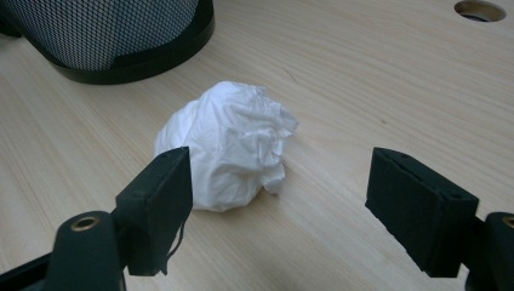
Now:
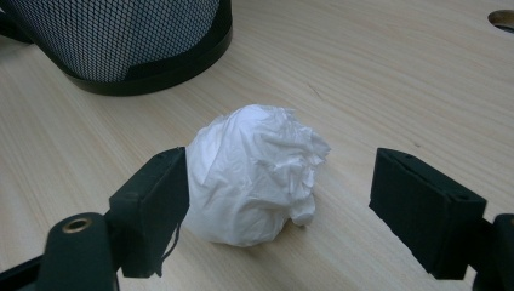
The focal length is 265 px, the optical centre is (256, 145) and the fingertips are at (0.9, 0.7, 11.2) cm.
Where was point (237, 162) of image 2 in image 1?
[210, 130]
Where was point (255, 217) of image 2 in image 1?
[227, 181]
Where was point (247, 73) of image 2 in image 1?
[228, 61]
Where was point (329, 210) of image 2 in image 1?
[300, 180]
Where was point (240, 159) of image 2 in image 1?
[212, 128]
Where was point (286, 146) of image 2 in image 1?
[256, 118]
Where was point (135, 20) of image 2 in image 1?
[117, 9]
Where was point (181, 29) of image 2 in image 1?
[163, 19]
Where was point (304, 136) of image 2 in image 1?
[273, 110]
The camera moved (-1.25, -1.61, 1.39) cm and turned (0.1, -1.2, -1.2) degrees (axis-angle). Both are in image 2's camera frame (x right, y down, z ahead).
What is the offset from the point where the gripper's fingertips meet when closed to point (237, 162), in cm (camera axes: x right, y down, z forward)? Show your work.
Same point in image 1: (210, 130)
Lens distortion: small
Without the rotation = (210, 130) rotated by (-0.1, 1.2, 1.2) degrees = (216, 130)
Disparity in y = 130 − 162 = -32 px
Pixels from centre = 130 − 145 = -15 px
Depth = (focal length × move down − pixels from centre × move ahead) / disparity = (265 × (-1.61) − (-15) × 1.39) / (-32) = (-426.65 − (-20.85)) / (-32) = -405.8 / (-32) = 12.7 cm
Right of the camera = (x − centre x) × depth / focal length = (237 − 256) × 12.7 / 265 = -0.9 cm
Down from the camera = (y − centre y) × depth / focal length = (162 − 145) × 12.7 / 265 = 0.8 cm
From the fingertips = (right, down, depth) − fingertips = (-0.9, 0.8, 12.7) − (0.9, 0.7, 11.2) = (-1.8, 0.1, 1.5) cm
Between the fingers? maybe
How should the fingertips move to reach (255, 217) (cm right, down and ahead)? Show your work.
Same point in image 1: (227, 181)
Lens distortion: small
Without the rotation = (227, 181) rotated by (-0.1, 1.2, 1.2) degrees = (232, 181)
Disparity in y = 181 − 217 = -36 px
Pixels from centre = 181 − 145 = 36 px
Depth = (focal length × move down − pixels from centre × move ahead) / disparity = (265 × (-1.61) − 36 × 1.39) / (-36) = (-426.65 − 50.04) / (-36) = -476.69 / (-36) = 13.2 cm
Right of the camera = (x − centre x) × depth / focal length = (255 − 256) × 13.2 / 265 = 0.0 cm
Down from the camera = (y − centre y) × depth / focal length = (217 − 145) × 13.2 / 265 = 3.6 cm
From the fingertips = (right, down, depth) − fingertips = (0.0, 3.6, 13.2) − (0.9, 0.7, 11.2) = (-0.9, 2.9, 2.0) cm
Between the fingers? no
